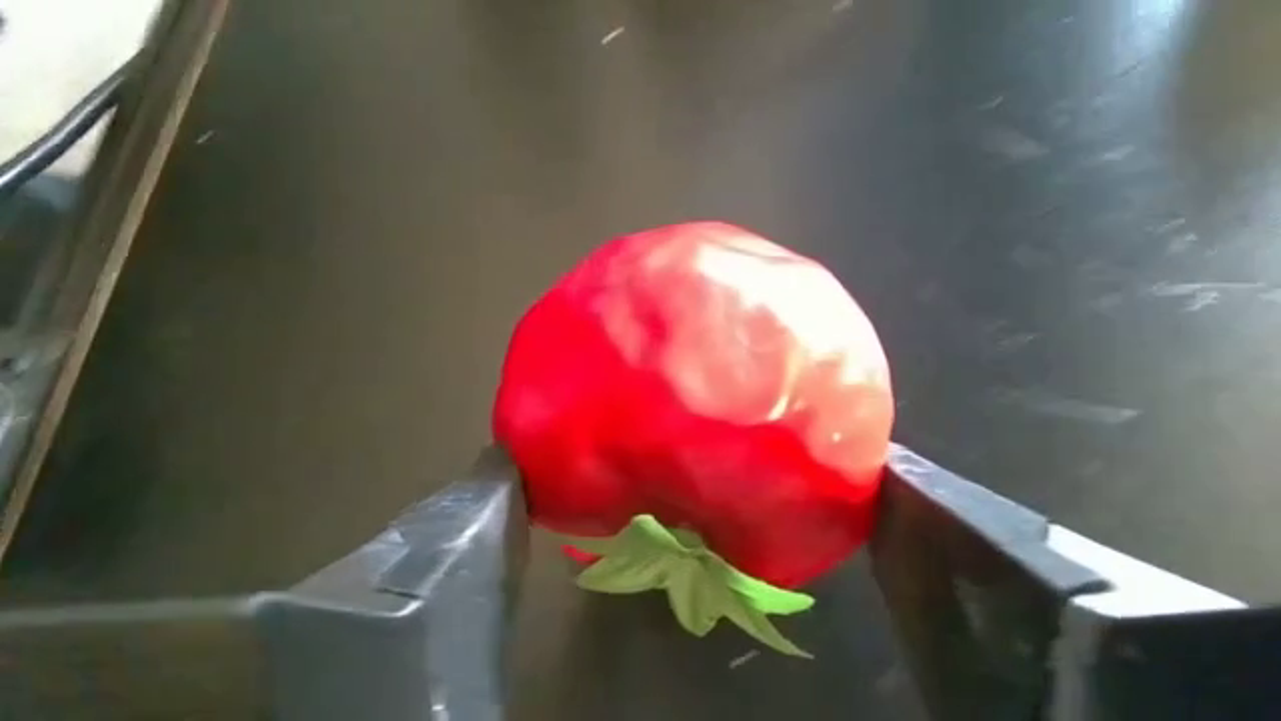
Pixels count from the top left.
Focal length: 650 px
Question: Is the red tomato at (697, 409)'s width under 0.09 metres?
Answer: Yes

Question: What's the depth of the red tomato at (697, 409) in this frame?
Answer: 8.3 centimetres.

